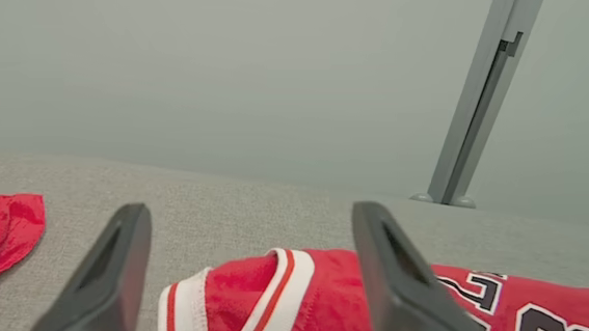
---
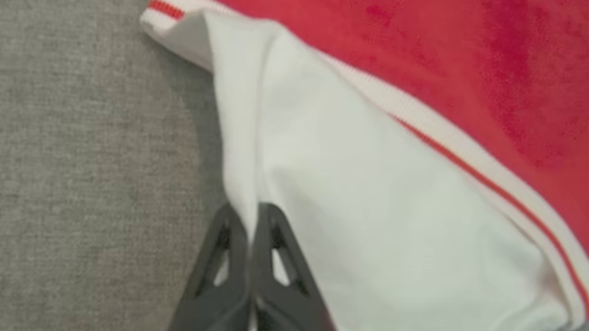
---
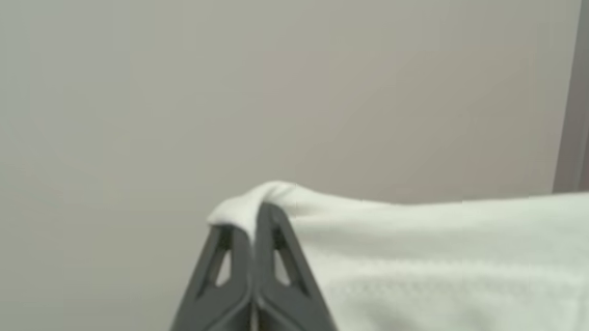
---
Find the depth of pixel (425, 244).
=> 13.5 cm
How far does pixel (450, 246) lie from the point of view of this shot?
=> 13.6 cm
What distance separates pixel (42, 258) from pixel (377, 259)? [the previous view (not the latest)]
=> 8.6 cm
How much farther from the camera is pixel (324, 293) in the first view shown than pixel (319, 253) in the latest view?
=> 8.6 cm
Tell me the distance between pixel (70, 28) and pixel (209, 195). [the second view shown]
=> 6.2 cm
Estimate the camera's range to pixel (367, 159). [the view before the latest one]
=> 13.3 cm
